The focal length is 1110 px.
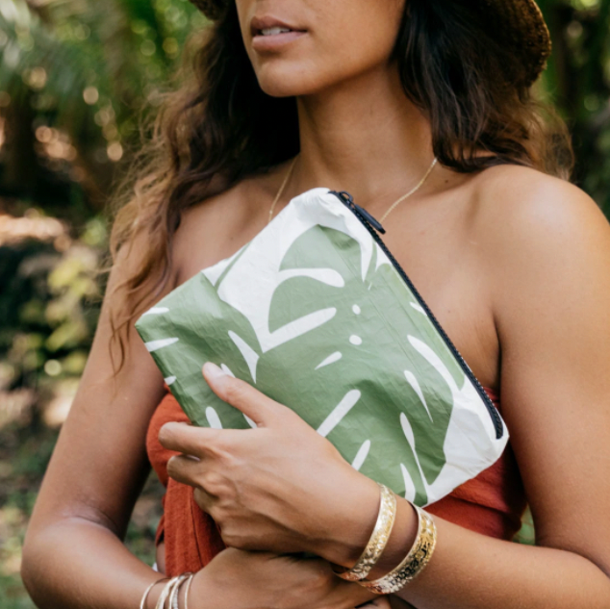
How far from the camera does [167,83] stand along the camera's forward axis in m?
2.30

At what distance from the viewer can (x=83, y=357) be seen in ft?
24.4

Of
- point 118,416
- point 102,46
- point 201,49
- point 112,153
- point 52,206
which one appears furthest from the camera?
point 52,206

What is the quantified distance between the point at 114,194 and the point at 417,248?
2.81 ft

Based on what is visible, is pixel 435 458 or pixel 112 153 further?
pixel 112 153

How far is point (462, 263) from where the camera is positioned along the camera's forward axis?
1475mm

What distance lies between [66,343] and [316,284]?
21.1 feet

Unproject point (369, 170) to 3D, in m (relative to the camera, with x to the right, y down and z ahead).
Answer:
(0.10, -0.20, 1.67)

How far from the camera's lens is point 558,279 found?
137cm

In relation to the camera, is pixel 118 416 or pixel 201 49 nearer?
pixel 118 416

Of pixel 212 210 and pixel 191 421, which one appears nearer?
pixel 191 421

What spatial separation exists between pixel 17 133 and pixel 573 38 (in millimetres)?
5677

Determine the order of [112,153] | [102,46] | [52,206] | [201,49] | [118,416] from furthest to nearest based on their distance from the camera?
1. [52,206]
2. [112,153]
3. [102,46]
4. [201,49]
5. [118,416]

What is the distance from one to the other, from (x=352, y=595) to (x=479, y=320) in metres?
0.38

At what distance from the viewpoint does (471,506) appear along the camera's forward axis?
1.41m

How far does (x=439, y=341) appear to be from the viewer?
1271 mm

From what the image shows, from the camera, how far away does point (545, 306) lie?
137cm

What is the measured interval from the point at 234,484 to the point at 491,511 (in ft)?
1.26

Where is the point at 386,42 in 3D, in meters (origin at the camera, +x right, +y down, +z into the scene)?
(0.12, -0.38, 1.62)

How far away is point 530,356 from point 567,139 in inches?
24.2

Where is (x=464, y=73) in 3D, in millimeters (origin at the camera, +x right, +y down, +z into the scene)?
(238, -345, 1651)

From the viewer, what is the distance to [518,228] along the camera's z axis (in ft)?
4.69

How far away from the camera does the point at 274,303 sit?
1262mm
